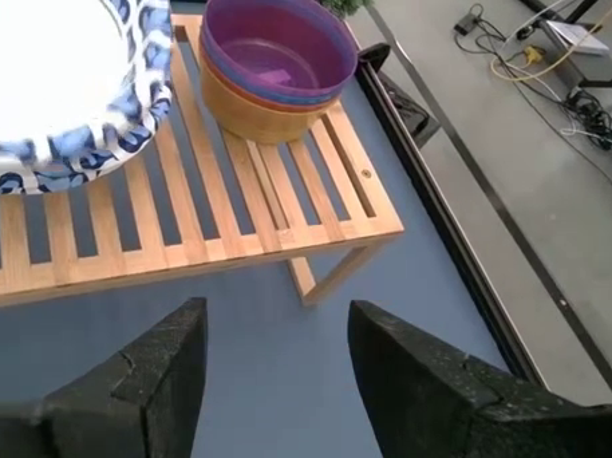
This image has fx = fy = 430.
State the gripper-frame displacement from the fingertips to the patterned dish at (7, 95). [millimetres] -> Left 166 millimetres; up 47 millimetres; forward 203 millimetres
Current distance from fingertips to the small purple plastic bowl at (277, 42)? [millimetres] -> 313 millimetres
